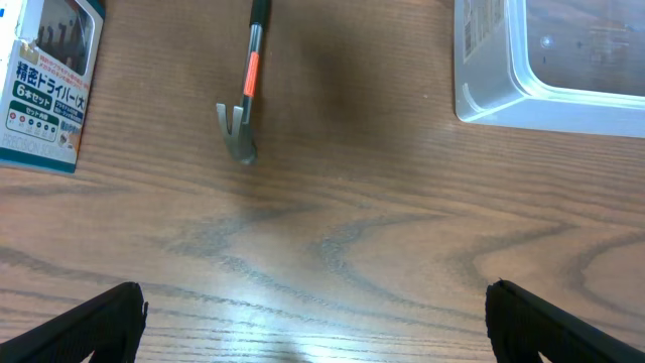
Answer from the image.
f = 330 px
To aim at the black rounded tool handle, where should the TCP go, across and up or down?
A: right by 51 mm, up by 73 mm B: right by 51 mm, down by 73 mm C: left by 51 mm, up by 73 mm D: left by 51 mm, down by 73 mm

C: left by 51 mm, up by 73 mm

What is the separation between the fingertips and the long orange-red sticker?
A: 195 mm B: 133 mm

A: 195 mm

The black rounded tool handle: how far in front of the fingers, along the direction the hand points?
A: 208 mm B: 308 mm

A: 208 mm

